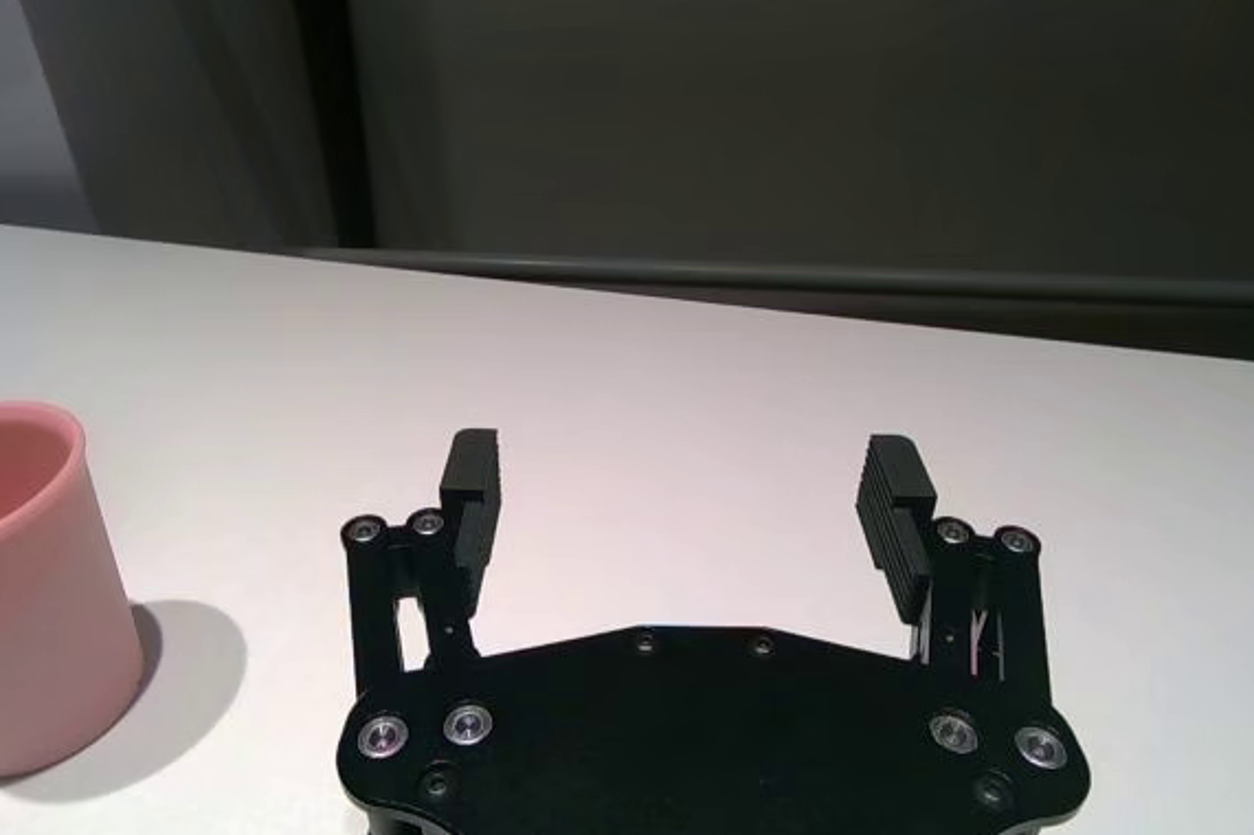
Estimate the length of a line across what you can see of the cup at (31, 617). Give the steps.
True size ≈ 10.0 cm
Edge pixels: (31, 403), (31, 772)
Apparent size = 772 − 403 = 369 px
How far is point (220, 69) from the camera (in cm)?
76.2
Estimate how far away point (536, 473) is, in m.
0.345
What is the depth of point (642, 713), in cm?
11.0
